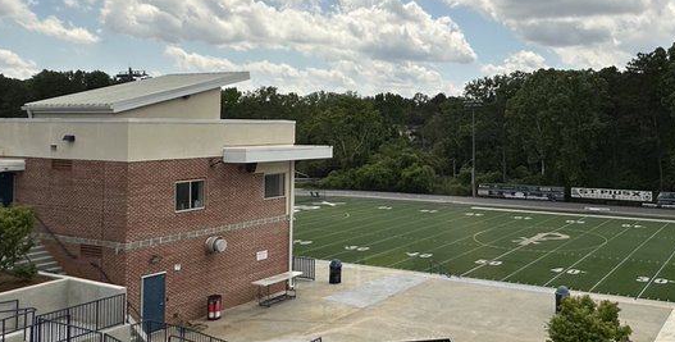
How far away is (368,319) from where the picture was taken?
64.9 ft

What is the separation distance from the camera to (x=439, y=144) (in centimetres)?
7304

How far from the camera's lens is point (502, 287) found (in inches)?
888

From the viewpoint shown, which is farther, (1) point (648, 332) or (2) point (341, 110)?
(2) point (341, 110)

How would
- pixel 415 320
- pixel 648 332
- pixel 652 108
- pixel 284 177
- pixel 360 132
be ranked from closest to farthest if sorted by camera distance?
1. pixel 648 332
2. pixel 415 320
3. pixel 284 177
4. pixel 652 108
5. pixel 360 132

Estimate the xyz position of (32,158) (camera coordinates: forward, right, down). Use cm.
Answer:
(2154, -872, -60)

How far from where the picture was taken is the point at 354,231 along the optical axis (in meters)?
37.7

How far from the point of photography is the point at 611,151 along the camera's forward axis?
54.1 metres

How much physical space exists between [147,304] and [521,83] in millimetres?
54026

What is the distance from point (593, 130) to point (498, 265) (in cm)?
3192

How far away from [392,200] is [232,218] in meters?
32.9

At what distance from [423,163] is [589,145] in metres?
18.5

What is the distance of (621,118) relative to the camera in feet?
172

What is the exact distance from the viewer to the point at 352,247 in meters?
32.6

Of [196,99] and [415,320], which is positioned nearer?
[415,320]

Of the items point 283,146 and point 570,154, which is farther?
point 570,154

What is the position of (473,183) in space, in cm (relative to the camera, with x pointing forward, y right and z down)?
(5475, 1287, 127)

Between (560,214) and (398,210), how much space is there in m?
12.4

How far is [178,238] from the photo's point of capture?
20213mm

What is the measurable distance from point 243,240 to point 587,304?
13.2 meters

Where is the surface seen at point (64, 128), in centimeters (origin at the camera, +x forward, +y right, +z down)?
(2016, -743, -141)

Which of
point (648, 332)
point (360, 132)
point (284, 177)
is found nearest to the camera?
point (648, 332)

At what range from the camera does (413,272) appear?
25972 mm
